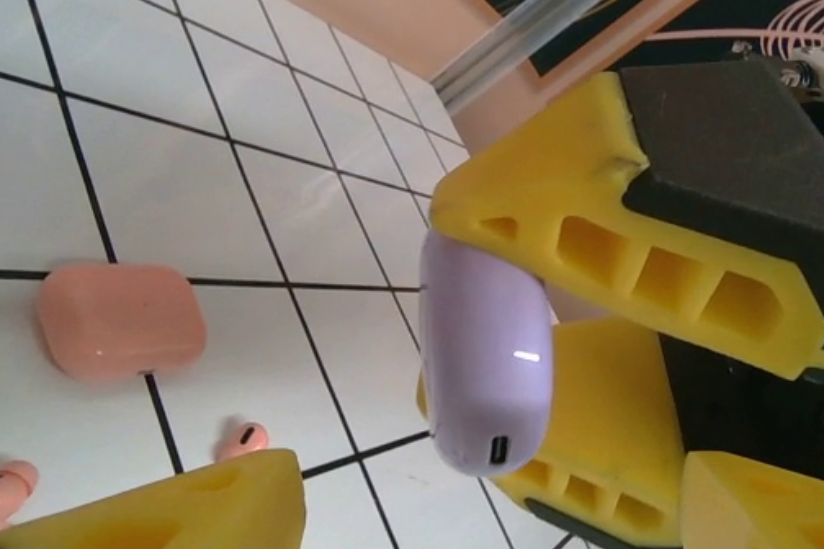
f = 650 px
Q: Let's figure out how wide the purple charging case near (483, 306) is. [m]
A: Approx. 0.021 meters.
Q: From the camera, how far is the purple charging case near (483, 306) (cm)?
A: Approx. 10.3 centimeters.
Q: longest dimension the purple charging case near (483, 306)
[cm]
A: Approx. 3.7 centimeters.
